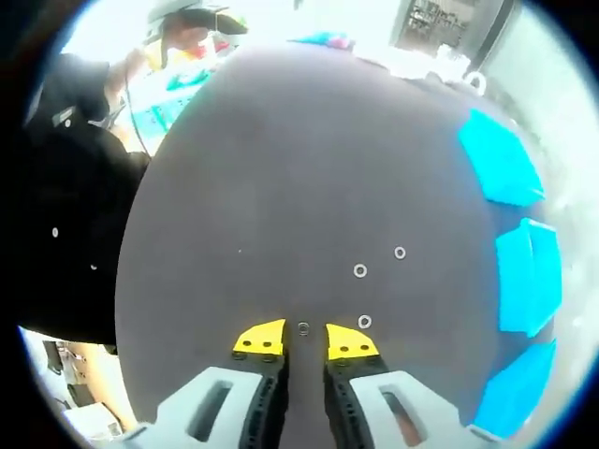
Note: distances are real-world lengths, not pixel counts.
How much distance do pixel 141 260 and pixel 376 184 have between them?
0.219 m

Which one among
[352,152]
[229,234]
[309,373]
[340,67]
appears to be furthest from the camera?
[340,67]

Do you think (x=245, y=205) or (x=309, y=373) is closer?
(x=309, y=373)

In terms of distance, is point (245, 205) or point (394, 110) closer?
point (245, 205)

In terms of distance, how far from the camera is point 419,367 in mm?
116

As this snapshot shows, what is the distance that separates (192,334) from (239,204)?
109mm

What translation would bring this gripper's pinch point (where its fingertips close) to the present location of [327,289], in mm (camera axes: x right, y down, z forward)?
(0, -15, 5)

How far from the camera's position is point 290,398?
0.345 feet

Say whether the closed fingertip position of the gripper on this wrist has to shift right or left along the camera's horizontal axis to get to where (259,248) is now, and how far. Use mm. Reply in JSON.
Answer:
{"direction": "left", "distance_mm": 48}

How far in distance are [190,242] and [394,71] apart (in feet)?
1.268

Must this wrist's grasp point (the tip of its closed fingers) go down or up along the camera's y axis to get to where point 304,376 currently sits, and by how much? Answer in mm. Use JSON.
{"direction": "down", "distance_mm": 47}

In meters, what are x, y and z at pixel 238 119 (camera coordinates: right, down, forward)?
(-0.077, -0.119, 0.178)

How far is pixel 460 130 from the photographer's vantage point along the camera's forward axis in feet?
0.692

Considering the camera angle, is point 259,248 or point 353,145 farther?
point 353,145

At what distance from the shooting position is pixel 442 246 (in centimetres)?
14.9

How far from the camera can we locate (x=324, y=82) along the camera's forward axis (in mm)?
210

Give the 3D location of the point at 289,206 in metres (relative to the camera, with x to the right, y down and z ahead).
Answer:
(-0.016, -0.019, 0.150)

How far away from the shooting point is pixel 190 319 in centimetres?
11.8

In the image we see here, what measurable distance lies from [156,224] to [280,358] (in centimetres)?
15.3

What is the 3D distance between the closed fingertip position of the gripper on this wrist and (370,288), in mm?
35

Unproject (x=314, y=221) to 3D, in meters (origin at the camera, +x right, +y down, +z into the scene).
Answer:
(0.003, -0.007, 0.148)

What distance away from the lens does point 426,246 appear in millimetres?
148

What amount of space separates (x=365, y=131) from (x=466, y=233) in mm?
149

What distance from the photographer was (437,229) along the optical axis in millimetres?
154

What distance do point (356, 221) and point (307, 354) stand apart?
105mm

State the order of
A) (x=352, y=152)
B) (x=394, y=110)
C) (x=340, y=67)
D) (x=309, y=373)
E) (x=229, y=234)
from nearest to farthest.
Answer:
(x=309, y=373) < (x=229, y=234) < (x=352, y=152) < (x=394, y=110) < (x=340, y=67)

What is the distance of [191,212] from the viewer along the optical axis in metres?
0.143
